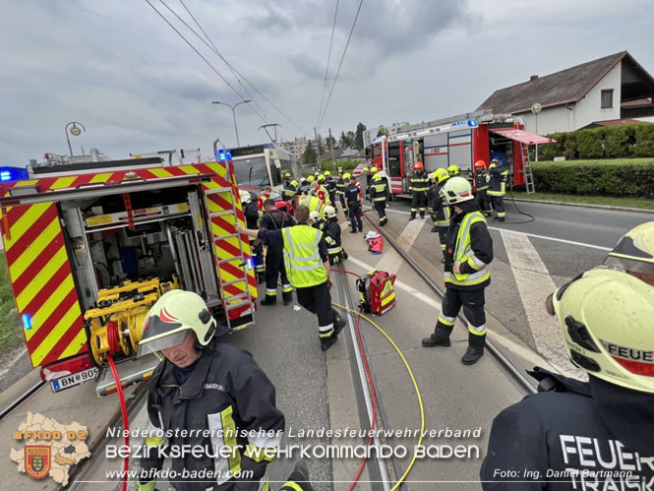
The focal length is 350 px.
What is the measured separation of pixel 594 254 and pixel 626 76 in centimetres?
2670

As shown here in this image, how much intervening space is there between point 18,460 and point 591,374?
452cm

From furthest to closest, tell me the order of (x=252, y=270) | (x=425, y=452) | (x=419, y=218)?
(x=419, y=218) > (x=252, y=270) > (x=425, y=452)

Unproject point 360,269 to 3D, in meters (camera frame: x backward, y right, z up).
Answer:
(-7.73, 0.74, -0.52)

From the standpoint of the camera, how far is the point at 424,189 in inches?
472

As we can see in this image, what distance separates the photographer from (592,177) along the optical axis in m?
12.7

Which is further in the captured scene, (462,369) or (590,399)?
(462,369)

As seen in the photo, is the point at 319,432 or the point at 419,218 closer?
the point at 319,432

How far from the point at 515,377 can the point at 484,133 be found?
10868 mm

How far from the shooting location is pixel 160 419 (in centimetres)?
190

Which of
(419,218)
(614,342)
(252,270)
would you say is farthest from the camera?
(419,218)

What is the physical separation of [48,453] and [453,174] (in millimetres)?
10208

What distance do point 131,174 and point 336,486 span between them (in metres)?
3.52

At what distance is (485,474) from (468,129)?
42.8 feet

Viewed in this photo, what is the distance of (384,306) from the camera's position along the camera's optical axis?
17.6ft

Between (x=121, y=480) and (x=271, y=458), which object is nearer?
(x=271, y=458)

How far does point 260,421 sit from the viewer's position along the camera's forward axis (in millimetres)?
1754

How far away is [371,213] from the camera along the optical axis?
15.1 m

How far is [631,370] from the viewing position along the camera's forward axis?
3.23 feet

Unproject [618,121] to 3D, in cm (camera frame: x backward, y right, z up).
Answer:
(-2320, 1930, 821)

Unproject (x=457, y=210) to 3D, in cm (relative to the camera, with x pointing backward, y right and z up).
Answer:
(-396, 148, 40)

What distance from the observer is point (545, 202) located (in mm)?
12805

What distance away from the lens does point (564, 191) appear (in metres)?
14.0
